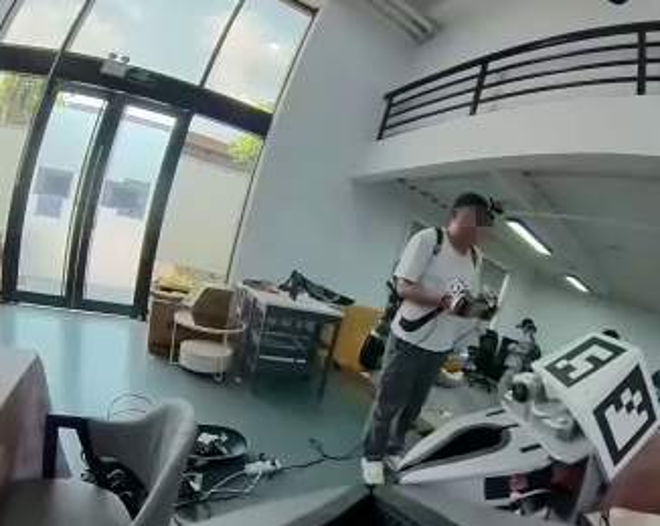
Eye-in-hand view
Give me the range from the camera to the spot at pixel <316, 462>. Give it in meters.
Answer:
The picture puts the spot at pixel <316, 462> at a depth of 1.59 metres.
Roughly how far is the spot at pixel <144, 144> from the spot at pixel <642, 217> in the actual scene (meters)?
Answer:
Measured in 3D, the distance from the spot at pixel <144, 144> to the spot at pixel <642, 217> is 5.40 metres.
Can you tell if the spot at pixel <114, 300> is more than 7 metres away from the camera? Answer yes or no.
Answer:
No
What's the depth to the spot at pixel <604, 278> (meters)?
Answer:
The range from the camera to the spot at pixel <604, 278> is 4.16 metres.
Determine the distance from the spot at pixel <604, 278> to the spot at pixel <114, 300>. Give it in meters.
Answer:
distance from the spot at pixel <604, 278> to the spot at pixel <114, 300> is roughly 7.35 metres
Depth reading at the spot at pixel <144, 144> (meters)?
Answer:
The z-distance from the camera to the spot at pixel <144, 144> is 3.38 metres.
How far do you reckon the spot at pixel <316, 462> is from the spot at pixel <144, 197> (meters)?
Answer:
The distance of the spot at pixel <316, 462> from the spot at pixel <144, 197> is about 3.41 metres.
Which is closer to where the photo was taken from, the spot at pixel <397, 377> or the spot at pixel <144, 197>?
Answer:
The spot at pixel <397, 377> and the spot at pixel <144, 197> differ in depth, and the closer of them is the spot at pixel <397, 377>.
